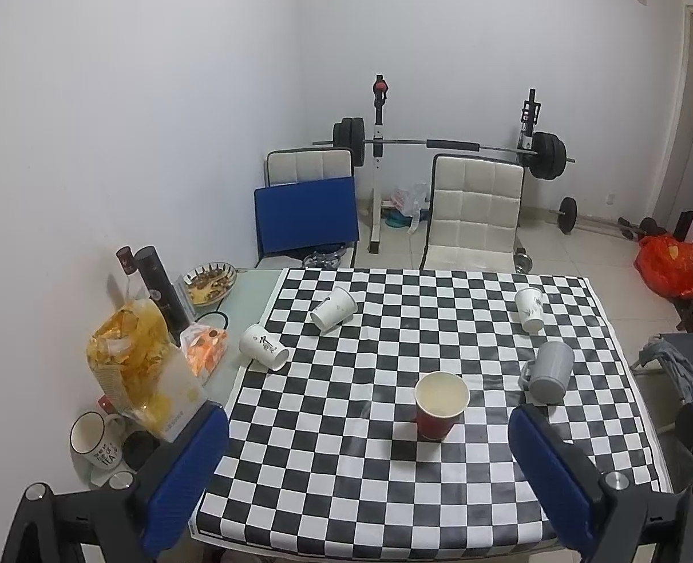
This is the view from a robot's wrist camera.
> What's the range from the camera to the spot at pixel (x=604, y=424)?
Approx. 52 cm.
> The spot at pixel (x=173, y=353) is how far from the camera?
Approx. 56 cm.
> What's the camera depth reading for the spot at pixel (x=228, y=158)?
Approx. 119 cm.
> Can you tell how far the spot at pixel (x=593, y=476) is from the camera?
Approx. 6 cm.
> depth of the spot at pixel (x=606, y=130)
Approx. 198 cm.
